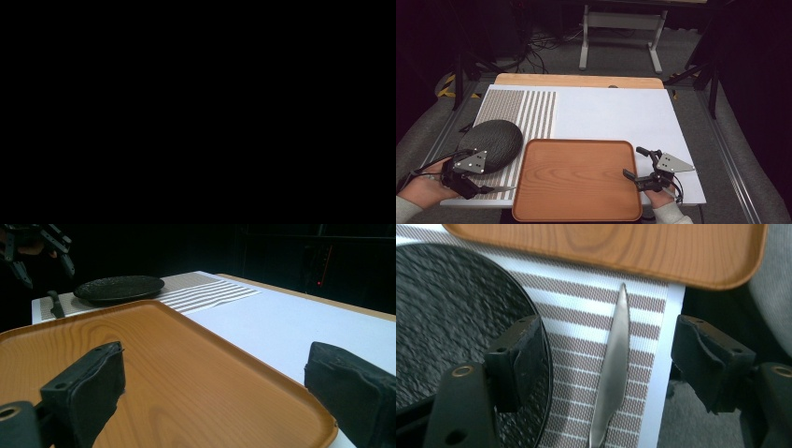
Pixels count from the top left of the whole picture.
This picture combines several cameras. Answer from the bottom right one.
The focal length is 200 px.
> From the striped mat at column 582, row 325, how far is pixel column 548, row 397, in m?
about 0.06 metres
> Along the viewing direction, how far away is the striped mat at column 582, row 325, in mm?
about 168 millimetres
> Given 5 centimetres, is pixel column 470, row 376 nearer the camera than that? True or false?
false
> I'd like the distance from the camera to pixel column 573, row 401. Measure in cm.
about 17 centimetres
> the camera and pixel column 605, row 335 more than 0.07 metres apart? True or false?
true
